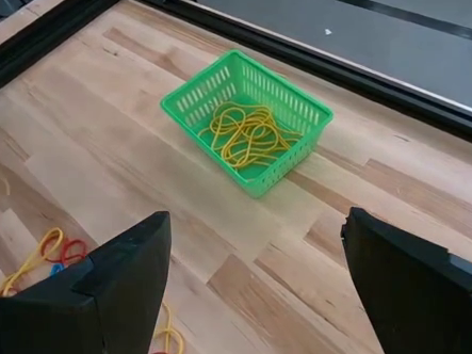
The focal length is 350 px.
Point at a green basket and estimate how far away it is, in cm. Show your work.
Pixel: (237, 80)
Edge pixels: (204, 69), (299, 162)
Apparent size = √((299 − 204)² + (162 − 69)²) = 133 px
Real size ≈ 15.0 cm
Distance = focal length × real size / apparent size = 350 × 15.0 / 133 = 39.5 cm
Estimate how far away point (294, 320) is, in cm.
29.1
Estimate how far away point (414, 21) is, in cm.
174.9
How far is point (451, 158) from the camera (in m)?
0.344
